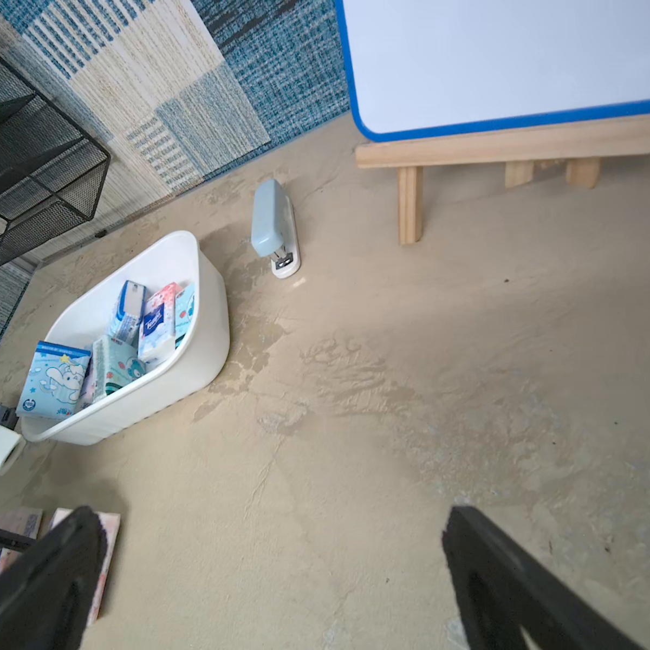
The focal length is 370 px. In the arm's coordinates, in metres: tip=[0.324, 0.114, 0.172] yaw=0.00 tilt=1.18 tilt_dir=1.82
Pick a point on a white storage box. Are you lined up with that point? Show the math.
White storage box: at (210, 337)
Spot straight below the gripper: (421, 579)
Gap right in the image ≈ -0.136 m
Gap up in the image ≈ 0.173 m
Image right, in the arm's axes = (cos(yaw), sin(yaw)) = (cos(0.00), sin(0.00)) = (1.000, 0.000)
Image up, in the arm's axes = (-sin(yaw), cos(yaw)) = (0.000, 1.000)
Move = gap right × image right + gap up × image up = -0.136 × (1.000, 0.000) + 0.173 × (0.000, 1.000) = (-0.136, 0.173) m
Target = tip + move = (0.324, 0.114) + (-0.136, 0.173) = (0.188, 0.287) m
Length of the move = √((-0.136)² + 0.173²) = 0.220 m
Lined up (within 0.02 m)? 0.220 ≥ 0.02, so no
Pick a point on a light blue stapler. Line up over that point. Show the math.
Light blue stapler: at (275, 231)
Spot straight below the gripper: (421, 579)
Gap right in the image ≈ -0.058 m
Gap up in the image ≈ 0.245 m
Image right, in the arm's axes = (cos(yaw), sin(yaw)) = (cos(0.00), sin(0.00)) = (1.000, 0.000)
Image up, in the arm's axes = (-sin(yaw), cos(yaw)) = (0.000, 1.000)
Move = gap right × image right + gap up × image up = -0.058 × (1.000, 0.000) + 0.245 × (0.000, 1.000) = (-0.058, 0.245) m
Target = tip + move = (0.324, 0.114) + (-0.058, 0.245) = (0.266, 0.359) m
Length of the move = √((-0.058)² + 0.245²) = 0.252 m
Lined up before the move (within 0.02 m)? 0.252 ≥ 0.02, so no
